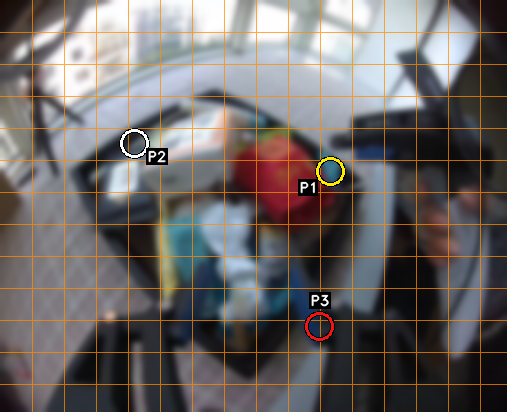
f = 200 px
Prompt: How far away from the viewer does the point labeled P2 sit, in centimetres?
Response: 25.0 cm

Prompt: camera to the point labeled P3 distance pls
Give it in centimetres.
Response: 6.6 cm

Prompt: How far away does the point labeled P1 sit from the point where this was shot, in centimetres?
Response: 24.4 cm

